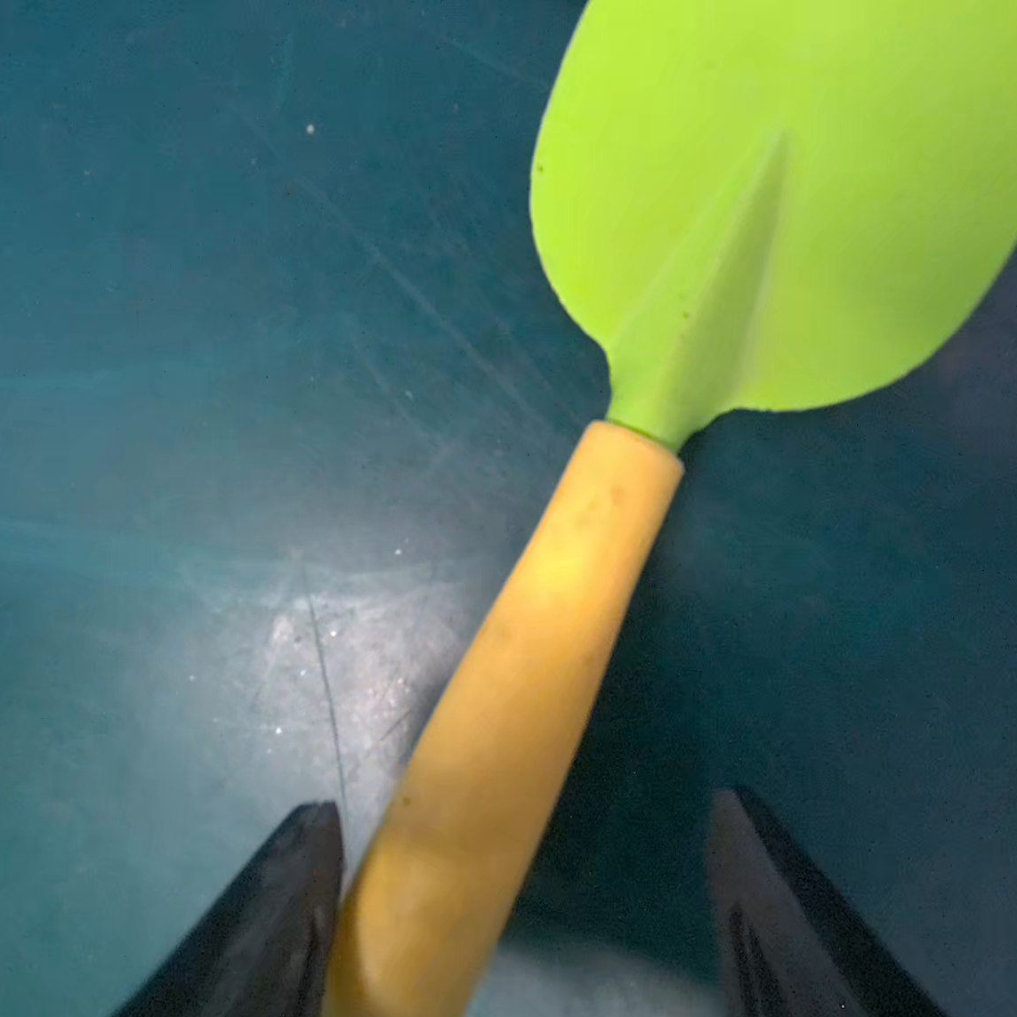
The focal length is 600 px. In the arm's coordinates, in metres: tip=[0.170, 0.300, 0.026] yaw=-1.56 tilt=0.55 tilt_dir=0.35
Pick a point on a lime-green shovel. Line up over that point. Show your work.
Lime-green shovel: pixel (795, 161)
Where the gripper would land: (527, 857)
Error right in the picture: about 0.040 m
Error up in the picture: about 0.099 m
Picture right, in the arm's axes = (cos(yaw), sin(yaw)) = (cos(-1.56), sin(-1.56)) = (0.011, -1.000)
Picture up, in the arm's axes = (-sin(yaw), cos(yaw)) = (1.000, 0.011)
Move = error right * picture right + error up * picture up = 0.040 * (0.011, -1.000) + 0.099 * (1.000, 0.011) = (0.099, -0.039) m
Target = tip + move = (0.170, 0.300) + (0.099, -0.039) = (0.269, 0.261) m
Distance to move = sqrt(0.099^2 + (-0.039)^2) = 0.106 m
Lined up already (within 0.02 m)? 0.106 >= 0.02, so no
